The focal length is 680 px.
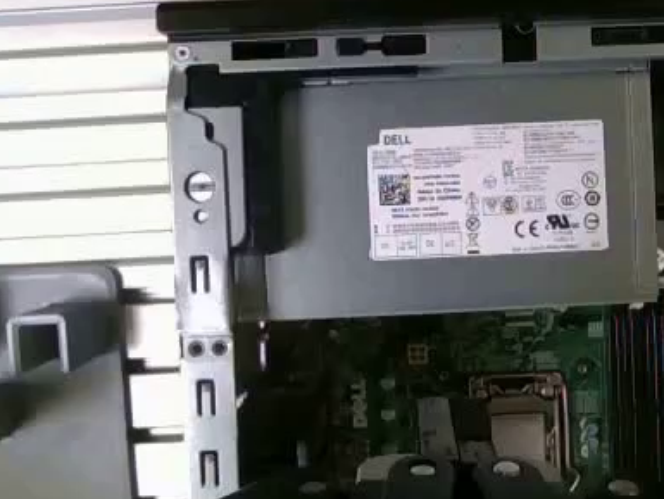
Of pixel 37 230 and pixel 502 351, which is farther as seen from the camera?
pixel 37 230

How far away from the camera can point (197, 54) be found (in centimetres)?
21.4

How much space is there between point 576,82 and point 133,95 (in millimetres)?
257

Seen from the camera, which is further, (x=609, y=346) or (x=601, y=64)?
(x=609, y=346)

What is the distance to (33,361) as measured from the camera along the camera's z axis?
1.213 ft

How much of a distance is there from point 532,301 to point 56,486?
30.5 cm

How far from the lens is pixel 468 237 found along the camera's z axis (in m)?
0.221

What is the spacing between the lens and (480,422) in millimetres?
151

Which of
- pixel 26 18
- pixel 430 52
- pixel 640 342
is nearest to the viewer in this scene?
pixel 430 52

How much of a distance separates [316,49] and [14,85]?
0.823ft

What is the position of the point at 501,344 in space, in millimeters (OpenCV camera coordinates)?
(91, 51, 364)

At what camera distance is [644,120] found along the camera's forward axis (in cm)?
21.3

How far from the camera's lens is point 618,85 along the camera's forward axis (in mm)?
213

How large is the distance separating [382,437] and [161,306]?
0.142m

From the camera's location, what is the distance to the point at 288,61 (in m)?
0.212

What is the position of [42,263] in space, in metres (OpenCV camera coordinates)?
(-0.162, 0.007, 0.399)

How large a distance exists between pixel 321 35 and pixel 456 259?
8.3 centimetres

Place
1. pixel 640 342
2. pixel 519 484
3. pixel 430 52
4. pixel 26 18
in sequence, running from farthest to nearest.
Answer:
1. pixel 26 18
2. pixel 640 342
3. pixel 430 52
4. pixel 519 484

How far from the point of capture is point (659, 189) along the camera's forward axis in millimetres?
362

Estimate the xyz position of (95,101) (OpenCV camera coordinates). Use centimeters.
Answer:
(-13.1, -8.3, 38.7)

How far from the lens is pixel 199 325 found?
215 millimetres

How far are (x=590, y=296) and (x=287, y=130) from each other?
0.372 feet

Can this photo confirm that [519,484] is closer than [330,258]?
Yes
